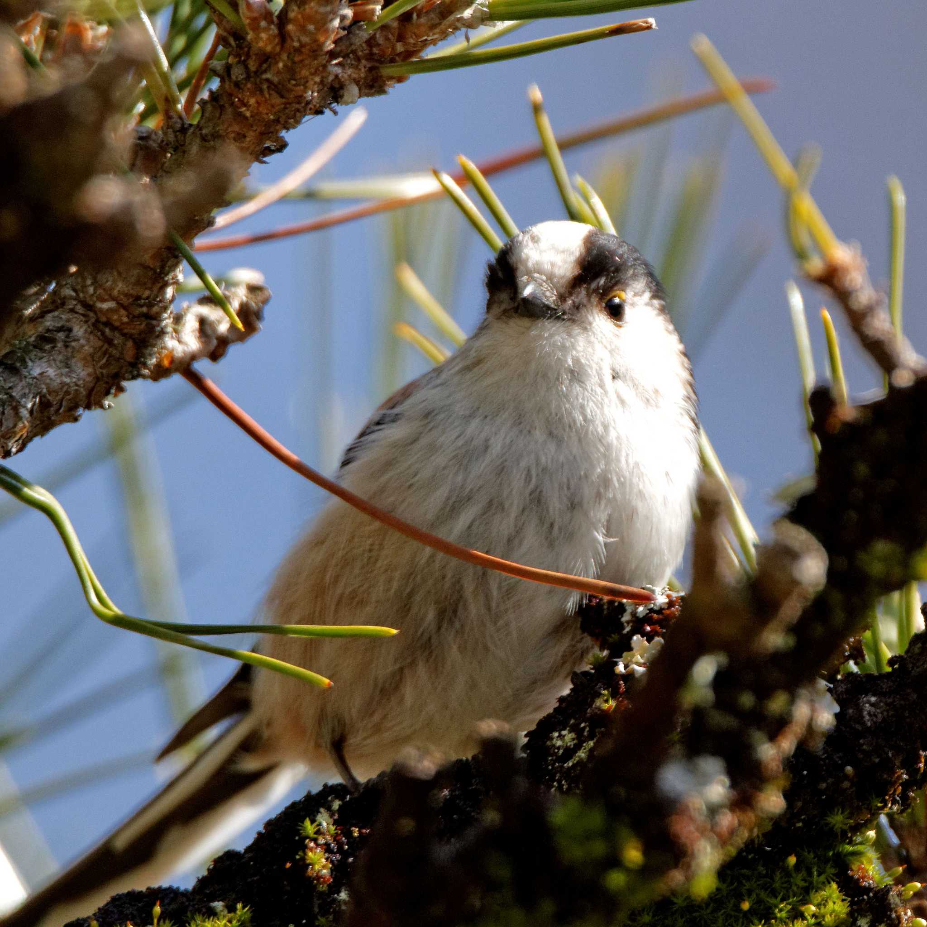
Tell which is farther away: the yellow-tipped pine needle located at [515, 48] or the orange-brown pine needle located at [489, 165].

The orange-brown pine needle is more distant.

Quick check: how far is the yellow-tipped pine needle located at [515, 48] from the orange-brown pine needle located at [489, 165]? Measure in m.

~0.046 meters

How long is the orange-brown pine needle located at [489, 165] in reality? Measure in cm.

Around 7.3 centimeters, longest side.

